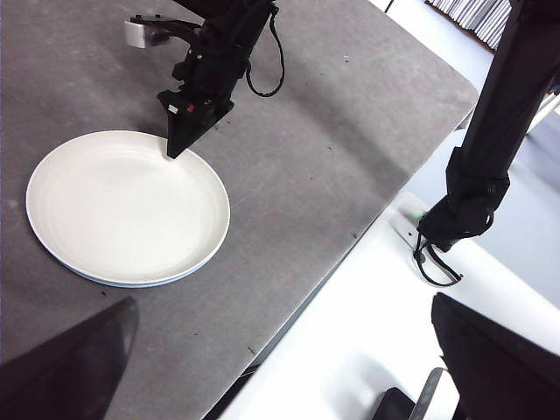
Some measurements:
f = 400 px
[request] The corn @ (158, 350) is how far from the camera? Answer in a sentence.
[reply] I can't see the corn here.
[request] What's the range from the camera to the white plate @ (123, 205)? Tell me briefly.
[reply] Estimated at 457 mm.
